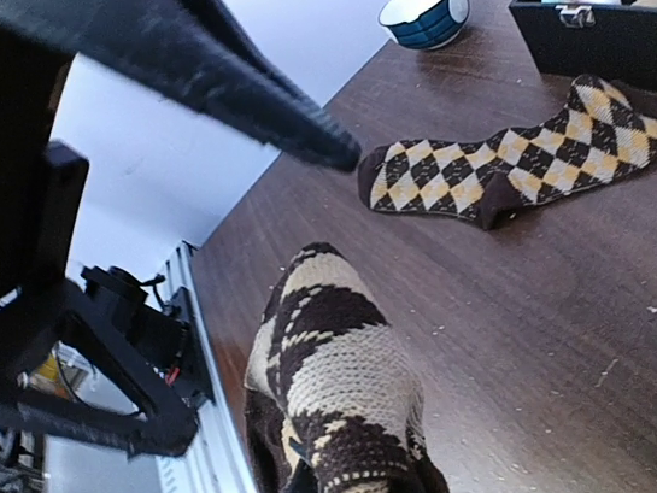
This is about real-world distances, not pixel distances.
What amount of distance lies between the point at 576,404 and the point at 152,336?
0.407 m

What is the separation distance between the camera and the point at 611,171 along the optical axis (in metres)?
0.226

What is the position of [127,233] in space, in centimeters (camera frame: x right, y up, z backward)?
(-31.9, 1.9, -59.5)

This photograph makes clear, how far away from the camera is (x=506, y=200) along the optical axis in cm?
25.5

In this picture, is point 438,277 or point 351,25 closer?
point 438,277

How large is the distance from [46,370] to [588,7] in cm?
106.1

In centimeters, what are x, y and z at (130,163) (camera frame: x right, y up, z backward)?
(-29.2, 11.9, -54.5)

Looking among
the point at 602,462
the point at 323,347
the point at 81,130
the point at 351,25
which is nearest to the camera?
the point at 323,347

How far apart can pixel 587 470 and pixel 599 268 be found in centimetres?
11.8

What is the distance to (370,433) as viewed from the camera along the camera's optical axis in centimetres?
6.5

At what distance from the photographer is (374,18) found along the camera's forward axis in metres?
0.572

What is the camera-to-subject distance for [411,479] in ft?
0.214

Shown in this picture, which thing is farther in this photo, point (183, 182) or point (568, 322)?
point (183, 182)

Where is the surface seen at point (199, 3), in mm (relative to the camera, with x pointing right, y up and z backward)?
(-29, 52, -75)

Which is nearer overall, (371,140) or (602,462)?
(602,462)

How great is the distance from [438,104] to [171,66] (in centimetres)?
38.5

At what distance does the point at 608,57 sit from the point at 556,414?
0.844 feet

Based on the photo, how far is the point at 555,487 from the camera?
0.164 m

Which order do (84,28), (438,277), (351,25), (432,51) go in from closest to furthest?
(84,28)
(438,277)
(432,51)
(351,25)

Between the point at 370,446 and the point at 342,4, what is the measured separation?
626 millimetres

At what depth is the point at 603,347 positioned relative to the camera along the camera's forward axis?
18.5 cm

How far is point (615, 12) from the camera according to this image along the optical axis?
196 millimetres

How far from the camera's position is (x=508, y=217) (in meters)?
0.272
